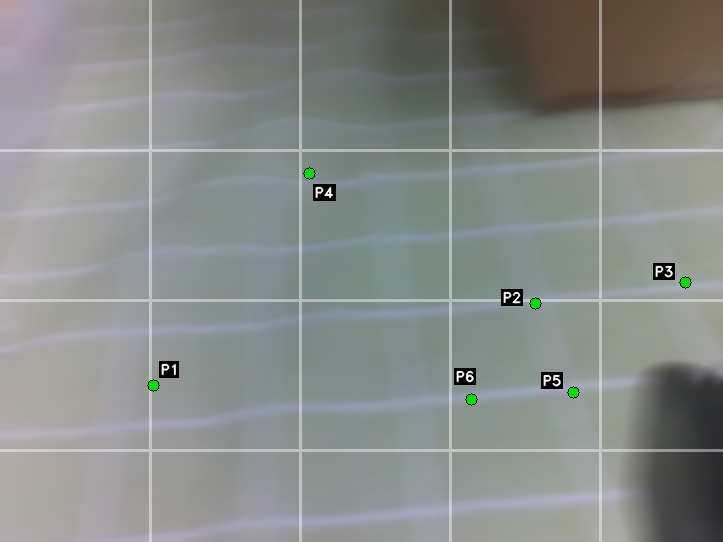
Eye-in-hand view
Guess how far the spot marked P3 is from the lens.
Approximately 31.4 centimeters
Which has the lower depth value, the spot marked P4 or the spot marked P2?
The spot marked P2
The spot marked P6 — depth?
Approximately 28.2 centimeters
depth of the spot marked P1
Approximately 29.7 centimeters
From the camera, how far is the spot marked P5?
Approximately 28.1 centimeters
